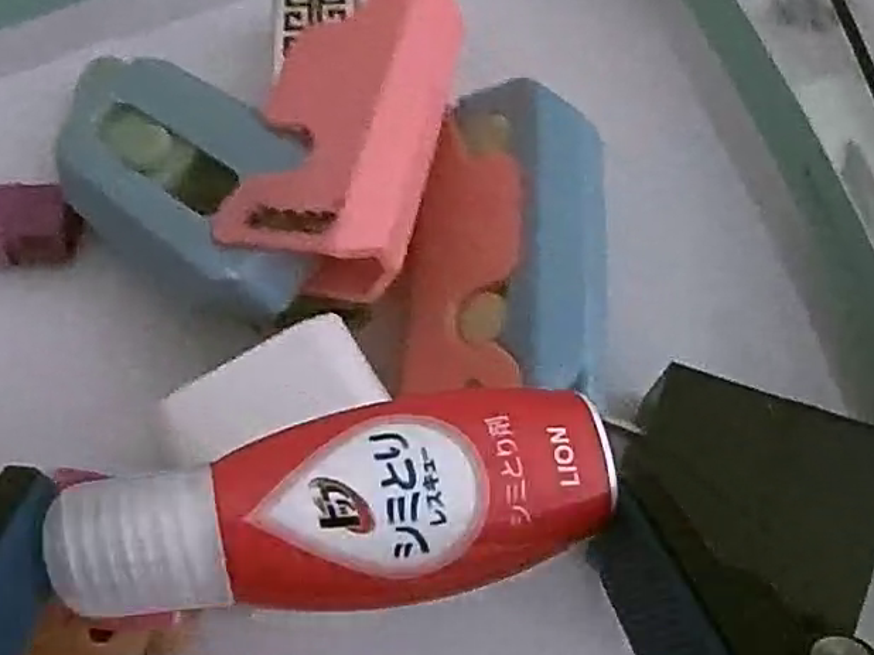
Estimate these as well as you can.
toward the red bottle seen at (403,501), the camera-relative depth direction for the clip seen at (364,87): closer
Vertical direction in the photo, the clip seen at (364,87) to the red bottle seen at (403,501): down.
